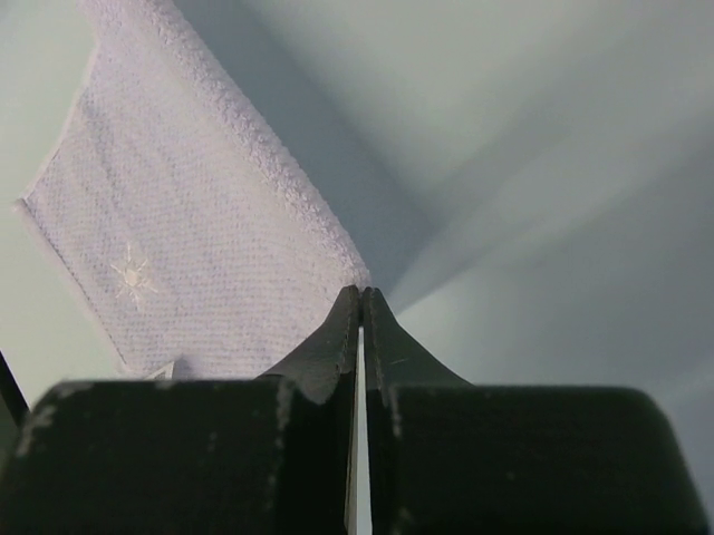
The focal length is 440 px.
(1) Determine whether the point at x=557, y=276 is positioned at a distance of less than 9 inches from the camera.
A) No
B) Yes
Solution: B)
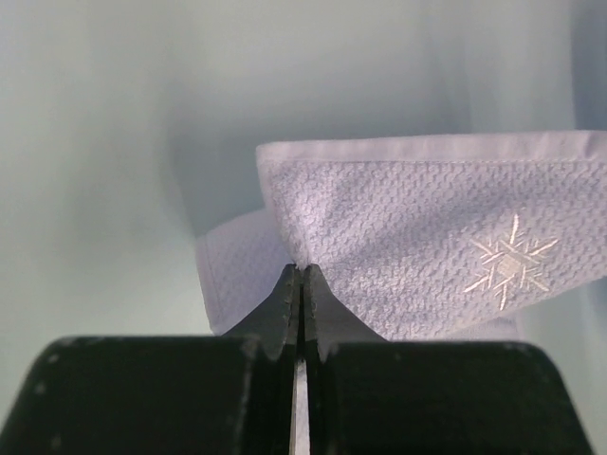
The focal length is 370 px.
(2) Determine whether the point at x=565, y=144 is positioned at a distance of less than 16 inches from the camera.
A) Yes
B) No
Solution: A)
